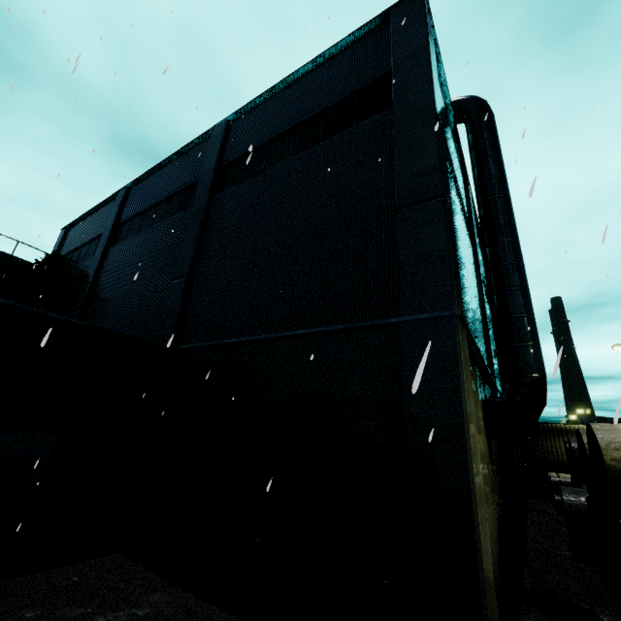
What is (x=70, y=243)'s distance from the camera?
20359mm

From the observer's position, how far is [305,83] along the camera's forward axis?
433 inches

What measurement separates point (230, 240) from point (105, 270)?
29.8ft

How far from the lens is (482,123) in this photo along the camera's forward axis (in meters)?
11.3

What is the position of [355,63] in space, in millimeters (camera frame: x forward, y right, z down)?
(9727, 1413, -7736)

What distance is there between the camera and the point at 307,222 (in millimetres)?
8344

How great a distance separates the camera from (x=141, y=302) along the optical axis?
12.0m

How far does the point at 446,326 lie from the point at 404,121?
17.2 ft

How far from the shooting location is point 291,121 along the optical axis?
34.8 ft

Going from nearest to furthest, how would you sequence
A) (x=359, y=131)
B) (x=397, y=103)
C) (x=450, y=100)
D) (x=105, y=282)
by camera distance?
(x=397, y=103), (x=359, y=131), (x=450, y=100), (x=105, y=282)

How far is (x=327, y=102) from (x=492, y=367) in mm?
10876

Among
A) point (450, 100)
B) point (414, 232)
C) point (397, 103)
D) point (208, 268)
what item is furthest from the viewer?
point (450, 100)

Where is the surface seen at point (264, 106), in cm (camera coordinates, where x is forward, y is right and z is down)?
(1210, -180, -796)

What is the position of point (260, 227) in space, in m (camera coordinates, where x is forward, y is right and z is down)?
(9.42, -1.52, -2.52)

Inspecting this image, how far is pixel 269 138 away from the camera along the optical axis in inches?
434

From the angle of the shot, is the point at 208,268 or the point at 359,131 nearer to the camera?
the point at 359,131

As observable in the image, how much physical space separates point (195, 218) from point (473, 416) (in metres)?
10.7

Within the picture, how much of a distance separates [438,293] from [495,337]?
16469 millimetres

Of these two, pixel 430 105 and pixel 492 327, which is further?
pixel 492 327

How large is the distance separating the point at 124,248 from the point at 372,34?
13245mm

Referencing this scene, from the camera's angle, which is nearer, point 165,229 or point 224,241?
point 224,241

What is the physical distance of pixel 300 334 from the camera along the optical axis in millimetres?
6855

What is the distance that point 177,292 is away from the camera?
10344mm
